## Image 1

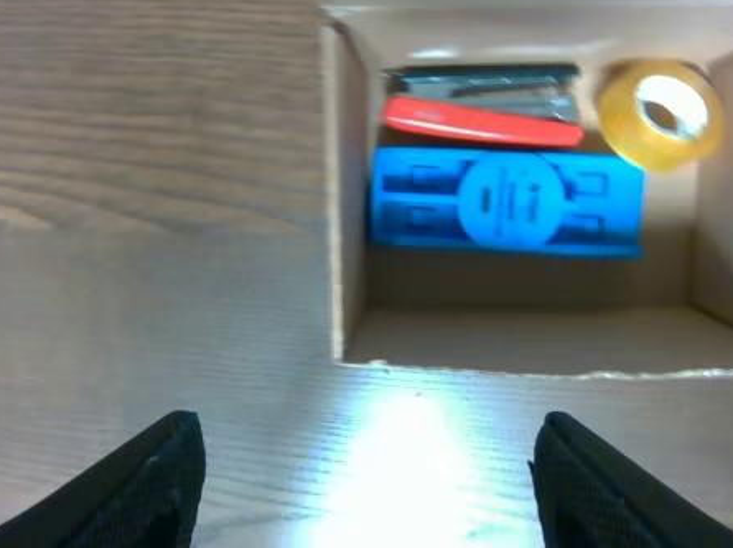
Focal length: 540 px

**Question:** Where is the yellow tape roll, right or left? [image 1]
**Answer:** right

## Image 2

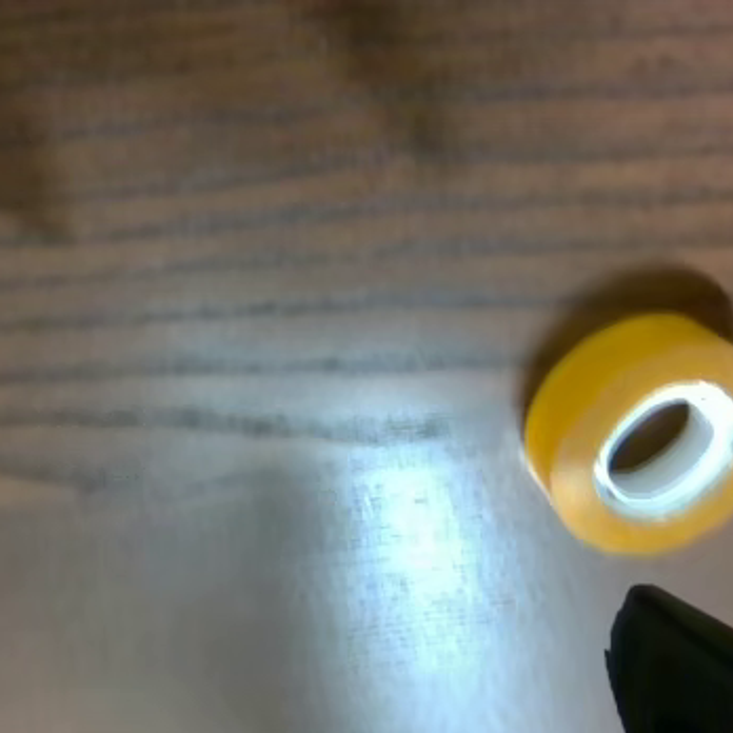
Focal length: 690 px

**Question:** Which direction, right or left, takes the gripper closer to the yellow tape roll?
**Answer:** right

